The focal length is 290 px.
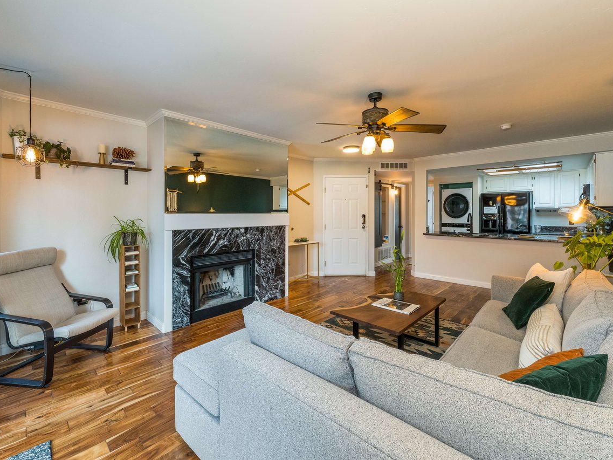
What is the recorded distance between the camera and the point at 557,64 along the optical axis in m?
2.32

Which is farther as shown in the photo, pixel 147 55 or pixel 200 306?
pixel 200 306

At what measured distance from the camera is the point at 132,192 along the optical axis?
3461 millimetres

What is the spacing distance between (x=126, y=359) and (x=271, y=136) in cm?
326

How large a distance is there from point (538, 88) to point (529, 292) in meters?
1.88

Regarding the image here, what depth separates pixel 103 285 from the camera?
10.7 feet

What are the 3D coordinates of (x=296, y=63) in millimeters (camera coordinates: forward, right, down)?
(2228, -80, -1289)

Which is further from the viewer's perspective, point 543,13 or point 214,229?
point 214,229

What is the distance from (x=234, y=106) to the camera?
10.1ft

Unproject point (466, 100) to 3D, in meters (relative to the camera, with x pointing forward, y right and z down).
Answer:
(3.00, 1.63, -1.32)

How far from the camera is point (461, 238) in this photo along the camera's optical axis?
5.53m

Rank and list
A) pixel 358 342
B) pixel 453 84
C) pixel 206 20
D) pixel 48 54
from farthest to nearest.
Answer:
1. pixel 453 84
2. pixel 48 54
3. pixel 206 20
4. pixel 358 342

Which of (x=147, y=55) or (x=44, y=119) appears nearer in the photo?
(x=147, y=55)

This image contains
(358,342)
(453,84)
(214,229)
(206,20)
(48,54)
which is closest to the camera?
(358,342)

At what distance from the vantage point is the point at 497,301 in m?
2.94

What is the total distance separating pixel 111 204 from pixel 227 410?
303 centimetres

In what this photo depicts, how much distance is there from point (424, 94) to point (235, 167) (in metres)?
2.39

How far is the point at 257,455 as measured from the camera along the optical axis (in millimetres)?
1086

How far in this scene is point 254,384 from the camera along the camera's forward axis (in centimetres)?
110

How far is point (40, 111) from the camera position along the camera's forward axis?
2837 mm

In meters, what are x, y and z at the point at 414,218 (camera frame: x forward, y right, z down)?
(6.26, 2.30, -0.24)

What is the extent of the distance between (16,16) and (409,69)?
2653 mm

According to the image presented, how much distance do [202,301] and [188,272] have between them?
585 mm
